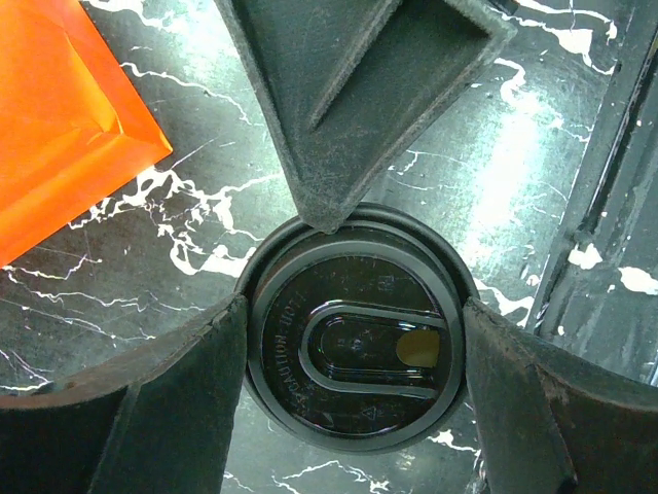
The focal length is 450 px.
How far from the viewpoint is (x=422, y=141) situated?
0.252m

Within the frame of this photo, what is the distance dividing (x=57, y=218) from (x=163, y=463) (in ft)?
0.738

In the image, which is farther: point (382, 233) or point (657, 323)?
point (657, 323)

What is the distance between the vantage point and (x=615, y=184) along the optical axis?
24.3 centimetres

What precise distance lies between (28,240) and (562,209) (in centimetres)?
31.3

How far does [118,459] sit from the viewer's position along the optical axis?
0.231ft

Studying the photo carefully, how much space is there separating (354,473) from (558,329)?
0.154 metres

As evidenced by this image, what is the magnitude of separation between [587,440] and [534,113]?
0.724ft

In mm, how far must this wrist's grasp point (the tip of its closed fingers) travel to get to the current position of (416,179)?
127

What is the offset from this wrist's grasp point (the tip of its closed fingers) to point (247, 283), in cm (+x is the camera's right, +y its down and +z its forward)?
(-3.6, -0.7, 0.2)

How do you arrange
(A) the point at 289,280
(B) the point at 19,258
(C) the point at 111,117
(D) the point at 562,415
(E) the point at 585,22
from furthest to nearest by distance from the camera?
(B) the point at 19,258 → (E) the point at 585,22 → (C) the point at 111,117 → (A) the point at 289,280 → (D) the point at 562,415

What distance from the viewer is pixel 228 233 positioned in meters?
0.271

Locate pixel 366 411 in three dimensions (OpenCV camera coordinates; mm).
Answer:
(12, 53, 144)

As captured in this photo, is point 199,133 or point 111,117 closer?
point 111,117

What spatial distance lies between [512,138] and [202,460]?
0.223 meters

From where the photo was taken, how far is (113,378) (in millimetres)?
82

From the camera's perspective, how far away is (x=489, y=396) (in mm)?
112

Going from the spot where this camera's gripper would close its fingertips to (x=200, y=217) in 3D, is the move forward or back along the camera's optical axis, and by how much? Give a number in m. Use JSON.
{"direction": "forward", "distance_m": 0.123}

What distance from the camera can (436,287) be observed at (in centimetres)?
13.2

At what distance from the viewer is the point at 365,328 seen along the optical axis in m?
0.140

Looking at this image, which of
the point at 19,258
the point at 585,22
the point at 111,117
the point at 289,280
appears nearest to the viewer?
the point at 289,280

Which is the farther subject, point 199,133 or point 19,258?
point 19,258

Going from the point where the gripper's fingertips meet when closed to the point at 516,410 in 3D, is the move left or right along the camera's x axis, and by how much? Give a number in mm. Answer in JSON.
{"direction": "right", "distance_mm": 32}

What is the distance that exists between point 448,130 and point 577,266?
4.32 inches

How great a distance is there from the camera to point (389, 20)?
0.325ft

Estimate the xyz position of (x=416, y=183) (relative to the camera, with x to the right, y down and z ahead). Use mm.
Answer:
(51, -36, 254)

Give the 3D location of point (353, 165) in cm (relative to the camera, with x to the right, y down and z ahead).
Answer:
(0.7, -2.3, 12.3)
